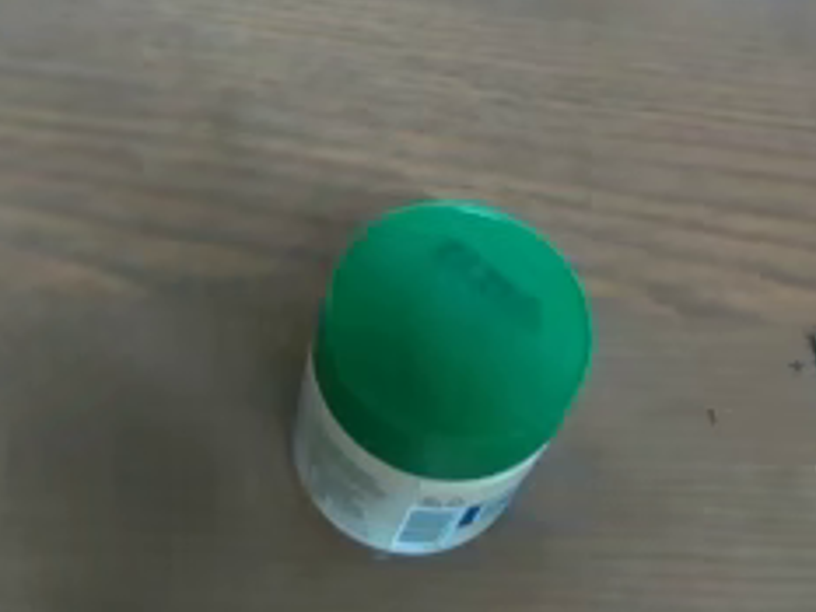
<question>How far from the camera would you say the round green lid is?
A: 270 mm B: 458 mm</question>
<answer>A</answer>
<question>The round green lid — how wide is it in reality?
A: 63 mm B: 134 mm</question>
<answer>A</answer>
